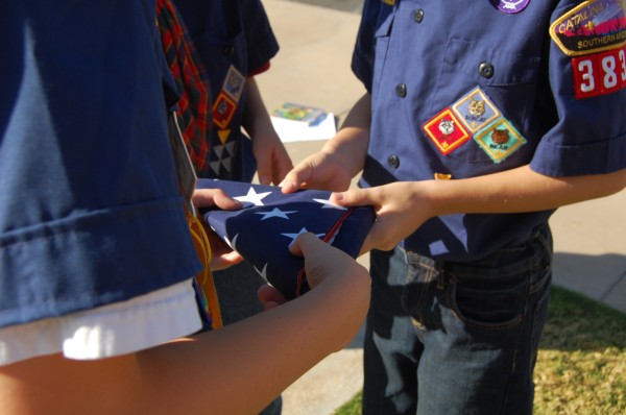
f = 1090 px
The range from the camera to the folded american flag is 1.2 metres.
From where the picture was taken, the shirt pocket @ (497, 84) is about 1.4 metres away.
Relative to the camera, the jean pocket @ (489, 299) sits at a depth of 1.5 metres.
